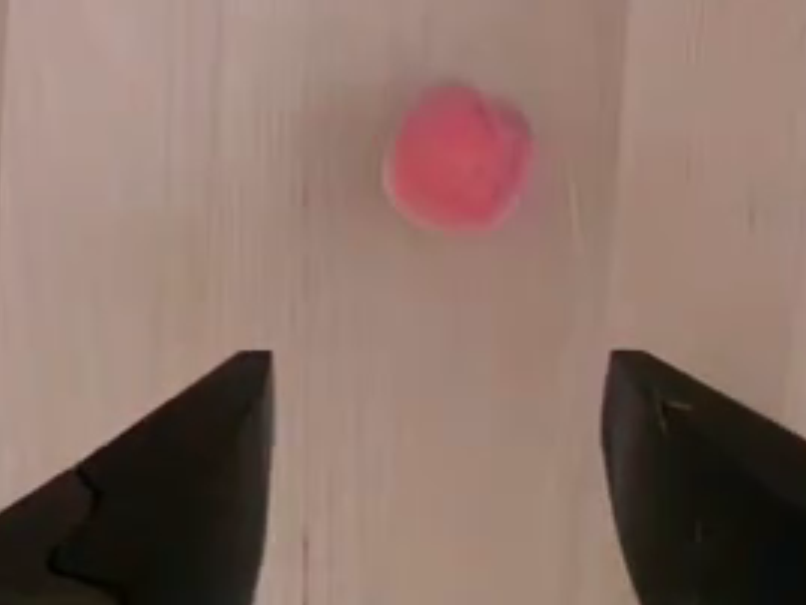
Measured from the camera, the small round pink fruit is 199mm away.
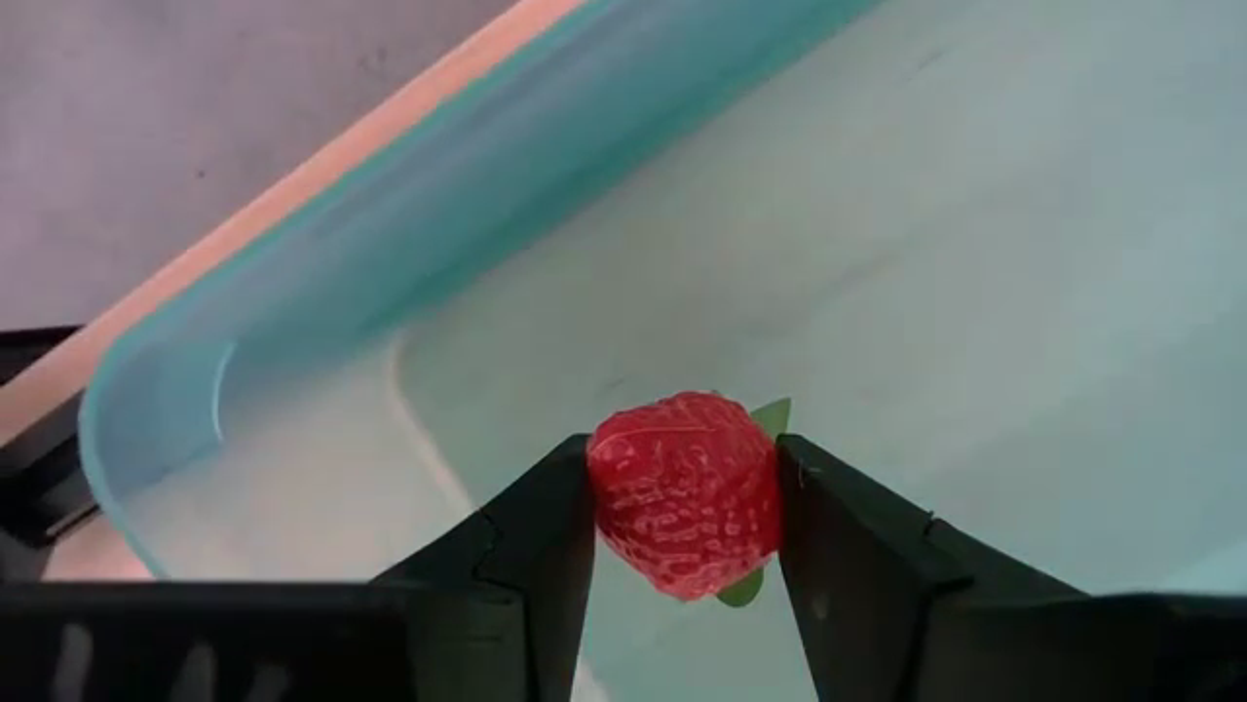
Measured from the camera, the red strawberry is 91mm away.
